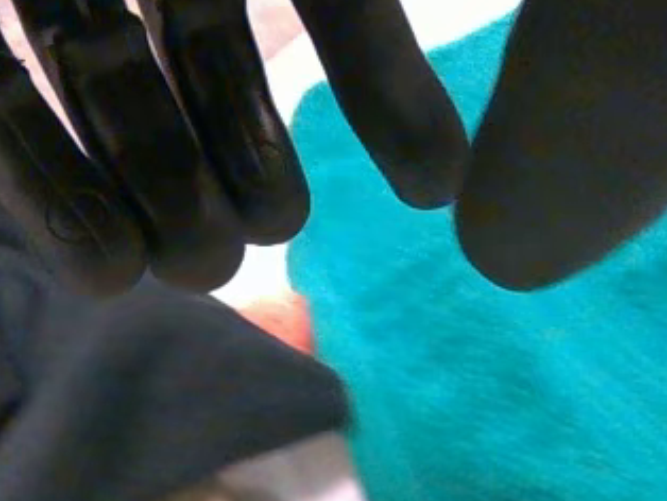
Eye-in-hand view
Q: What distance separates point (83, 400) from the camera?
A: 21.5 centimeters.
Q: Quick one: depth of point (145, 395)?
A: 22.4 centimeters.
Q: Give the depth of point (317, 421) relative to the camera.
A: 24.4 centimeters.
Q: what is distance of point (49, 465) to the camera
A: 20.5 centimeters.
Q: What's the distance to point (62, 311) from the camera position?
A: 23.4 centimeters.
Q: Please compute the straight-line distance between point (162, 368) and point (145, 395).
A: 0.9 centimeters.
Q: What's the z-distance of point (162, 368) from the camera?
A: 22.9 centimeters.
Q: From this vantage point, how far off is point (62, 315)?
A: 23.3 centimeters.
